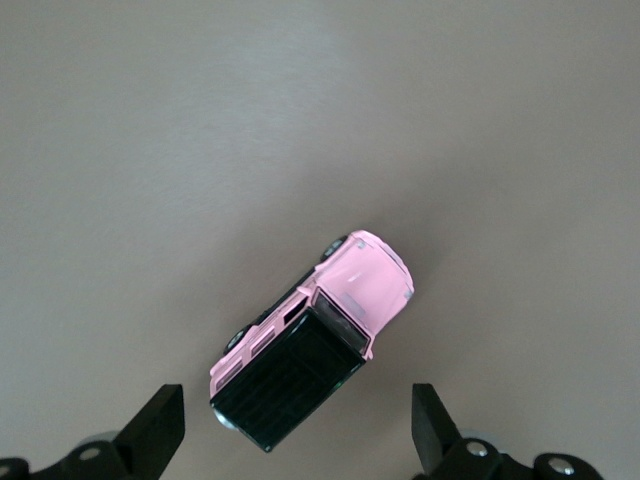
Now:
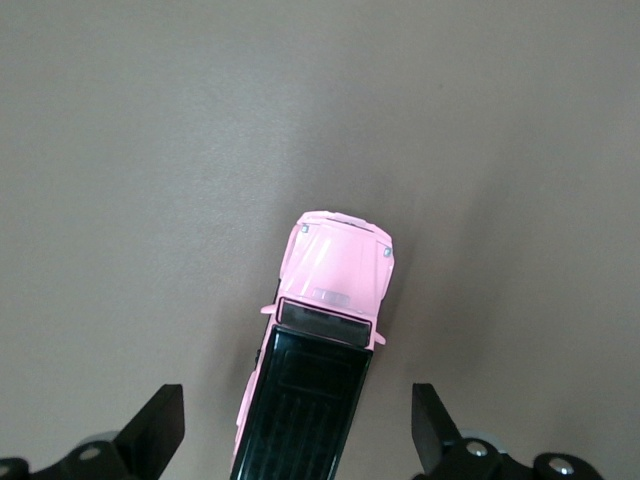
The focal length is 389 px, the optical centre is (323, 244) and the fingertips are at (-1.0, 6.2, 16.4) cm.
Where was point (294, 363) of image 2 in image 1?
[308, 340]
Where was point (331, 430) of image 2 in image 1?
[306, 401]
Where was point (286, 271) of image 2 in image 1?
[330, 267]
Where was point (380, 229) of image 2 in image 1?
[409, 273]
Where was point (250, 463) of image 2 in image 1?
[234, 396]
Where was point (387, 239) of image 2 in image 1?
[411, 283]
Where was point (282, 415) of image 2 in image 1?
[278, 374]
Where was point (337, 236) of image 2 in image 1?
[380, 264]
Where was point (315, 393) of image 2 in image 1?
[310, 370]
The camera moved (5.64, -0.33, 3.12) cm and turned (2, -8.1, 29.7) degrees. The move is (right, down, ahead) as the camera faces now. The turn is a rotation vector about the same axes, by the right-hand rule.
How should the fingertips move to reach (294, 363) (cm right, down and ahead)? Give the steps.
Same point in image 1: (308, 340)
Lens distortion: small
Corrected for the turn = (308, 340) rotated by (-2, 8.1, -29.7) degrees = (415, 336)
Shift in x = 415 - 294 = 121 px
Pixels from centre = 415 - 323 = 92 px
Depth = (focal length × move right - pixels from centre × move ahead) / shift = (389 × 5.64 - 92 × 3.12) / 121 = (2193.96 - 287.04) / 121 = 1906.92 / 121 = 15.8 cm
Right of the camera = (x - centre x) × depth / focal length = (294 - 323) × 15.8 / 389 = -1.2 cm
Down from the camera = (y - centre y) × depth / focal length = (363 - 244) × 15.8 / 389 = 4.8 cm
Offset = (right, down, depth) - fingertips = (-1.2, 4.8, 15.8) - (-1.0, 6.2, 16.4) = (-0.2, -1.4, -0.6) cm
Would closing now pinch that exact spot? maybe
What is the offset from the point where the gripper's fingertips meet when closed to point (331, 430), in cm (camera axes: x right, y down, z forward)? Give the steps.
Same point in image 1: (306, 401)
Lens distortion: small
Corrected for the turn = (306, 401) rotated by (-2, 8.1, -29.7) degrees = (445, 393)
Shift in x = 445 - 331 = 114 px
Pixels from centre = 445 - 323 = 122 px
Depth = (focal length × move right - pixels from centre × move ahead) / shift = (389 × 5.64 - 122 × 3.12) / 114 = (2193.96 - 380.64) / 114 = 1813.32 / 114 = 15.9 cm
Right of the camera = (x - centre x) × depth / focal length = (331 - 323) × 15.9 / 389 = 0.3 cm
Down from the camera = (y - centre y) × depth / focal length = (430 - 244) × 15.9 / 389 = 7.6 cm
Offset = (right, down, depth) - fingertips = (0.3, 7.6, 15.9) - (-1.0, 6.2, 16.4) = (1.3, 1.4, -0.5) cm
Would closing now pinch that exact spot? maybe
